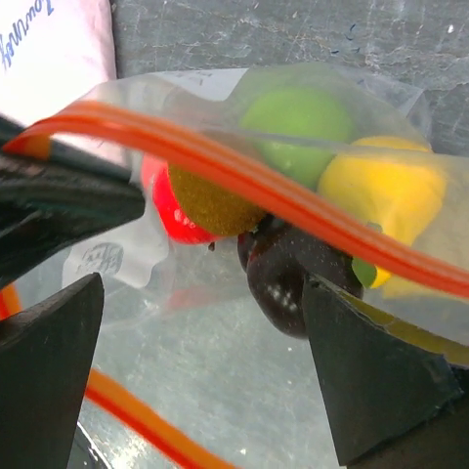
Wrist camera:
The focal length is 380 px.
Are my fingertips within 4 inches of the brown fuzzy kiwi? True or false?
True
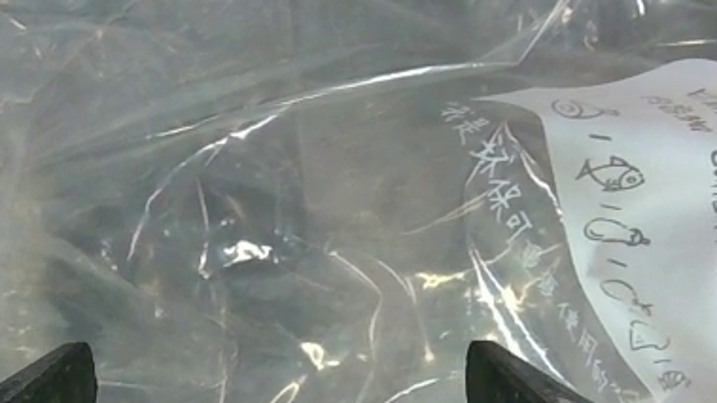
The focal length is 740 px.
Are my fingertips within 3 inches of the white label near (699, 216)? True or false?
False
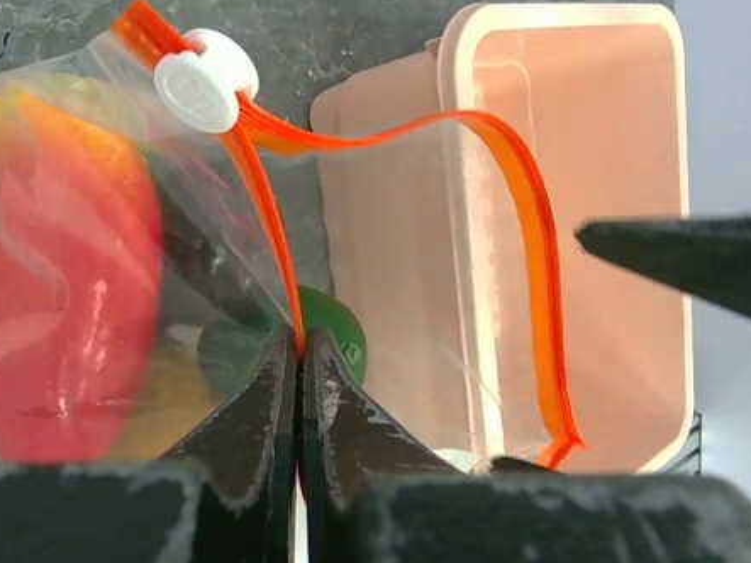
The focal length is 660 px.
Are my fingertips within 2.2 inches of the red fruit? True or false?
False
